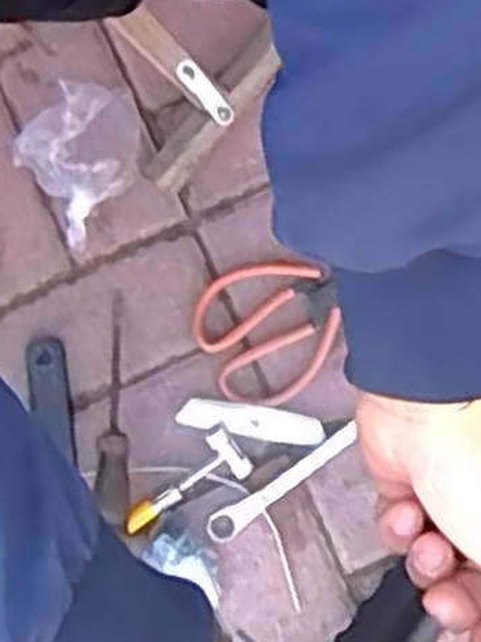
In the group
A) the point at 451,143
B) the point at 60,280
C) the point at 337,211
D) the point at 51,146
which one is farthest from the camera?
the point at 60,280

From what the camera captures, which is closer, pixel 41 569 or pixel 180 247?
pixel 41 569

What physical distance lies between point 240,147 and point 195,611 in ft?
1.609

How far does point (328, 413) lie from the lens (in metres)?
0.782

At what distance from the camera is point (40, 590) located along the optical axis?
1.109 feet

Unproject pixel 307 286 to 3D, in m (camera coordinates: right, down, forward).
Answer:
(0.052, -0.027, 0.793)

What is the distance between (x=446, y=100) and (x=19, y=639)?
21.3 centimetres

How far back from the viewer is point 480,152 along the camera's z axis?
1.022ft

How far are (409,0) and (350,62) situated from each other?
0.096 feet

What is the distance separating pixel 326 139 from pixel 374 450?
14.0 cm

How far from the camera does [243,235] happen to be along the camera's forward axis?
0.815 metres

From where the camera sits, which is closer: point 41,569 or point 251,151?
point 41,569

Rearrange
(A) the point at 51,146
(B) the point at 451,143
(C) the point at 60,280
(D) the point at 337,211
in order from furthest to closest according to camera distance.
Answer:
(C) the point at 60,280 → (A) the point at 51,146 → (D) the point at 337,211 → (B) the point at 451,143

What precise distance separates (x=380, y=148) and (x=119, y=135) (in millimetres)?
518

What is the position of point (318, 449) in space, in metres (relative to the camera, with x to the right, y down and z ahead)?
(0.060, 0.097, 0.782)

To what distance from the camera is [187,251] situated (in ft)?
2.706

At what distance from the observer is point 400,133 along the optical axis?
31.6cm

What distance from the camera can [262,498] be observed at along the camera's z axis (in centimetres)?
77.8

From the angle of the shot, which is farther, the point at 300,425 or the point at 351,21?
the point at 300,425

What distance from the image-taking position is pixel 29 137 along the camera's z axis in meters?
0.757

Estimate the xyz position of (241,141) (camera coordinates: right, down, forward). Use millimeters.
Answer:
(1, -145, 820)

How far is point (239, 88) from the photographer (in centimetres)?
80.8

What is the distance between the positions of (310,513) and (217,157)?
0.951ft
